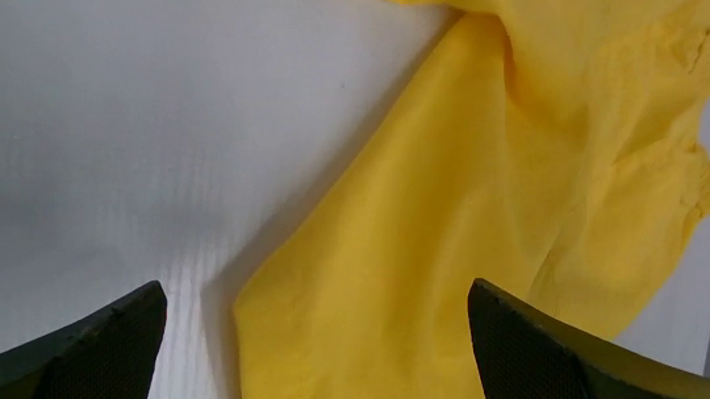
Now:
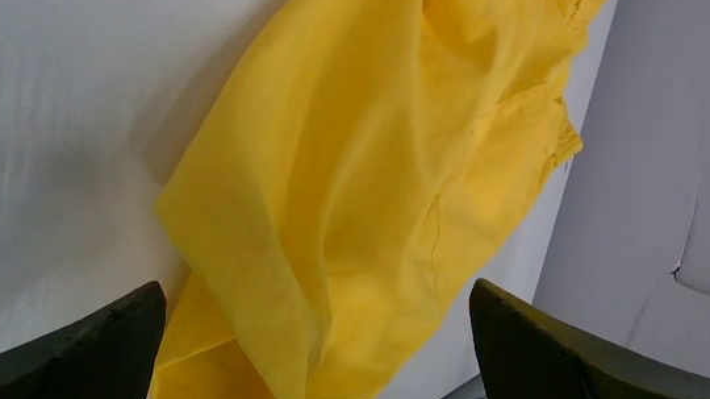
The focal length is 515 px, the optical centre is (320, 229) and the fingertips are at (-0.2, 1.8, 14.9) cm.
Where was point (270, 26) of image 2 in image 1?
[363, 145]
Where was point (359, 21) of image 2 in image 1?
[445, 125]
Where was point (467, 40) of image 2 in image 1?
[557, 120]
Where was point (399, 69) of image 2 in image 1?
[486, 161]
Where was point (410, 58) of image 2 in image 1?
[498, 149]
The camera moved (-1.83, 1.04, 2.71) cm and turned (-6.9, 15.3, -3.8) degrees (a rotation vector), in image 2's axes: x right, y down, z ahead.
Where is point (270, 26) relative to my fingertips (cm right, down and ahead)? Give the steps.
Match in image 1: (363, 145)
Lens distortion: small
With the camera's turn undone = (363, 145) rotated by (6.9, -15.3, 3.8) degrees = (231, 76)
Disparity in y = 76 - 26 = 50 px
Pixels from centre = 76 - 229 = -153 px
Depth = (focal length · move down - pixels from centre · move ahead) / disparity = (515 · 1.04 - (-153) · 2.71) / 50 = (535.6 - (-414.63)) / 50 = 950.23 / 50 = 19.0 cm
Right of the camera = (x - centre x) · depth / focal length = (270 - 320) · 19.0 / 515 = -1.8 cm
Down from the camera = (y - centre y) · depth / focal length = (26 - 229) · 19.0 / 515 = -7.5 cm
Offset = (right, down, depth) - fingertips = (-1.8, -7.5, 19.0) - (-0.2, 1.8, 14.9) = (-1.6, -9.3, 4.1) cm
Is that point where the fingertips would close? no
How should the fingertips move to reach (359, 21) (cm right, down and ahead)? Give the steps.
Match in image 1: (445, 125)
Lens distortion: small
With the camera's turn undone = (445, 125) rotated by (6.9, -15.3, 3.8) degrees = (315, 67)
Disparity in y = 67 - 21 = 46 px
Pixels from centre = 67 - 229 = -162 px
Depth = (focal length · move down - pixels from centre · move ahead) / disparity = (515 · 1.04 - (-162) · 2.71) / 46 = (535.6 - (-439.02)) / 46 = 974.62 / 46 = 21.2 cm
Right of the camera = (x - centre x) · depth / focal length = (359 - 320) · 21.2 / 515 = 1.6 cm
Down from the camera = (y - centre y) · depth / focal length = (21 - 229) · 21.2 / 515 = -8.6 cm
Offset = (right, down, depth) - fingertips = (1.6, -8.6, 21.2) - (-0.2, 1.8, 14.9) = (1.8, -10.4, 6.3) cm
Is that point where the fingertips would close? no
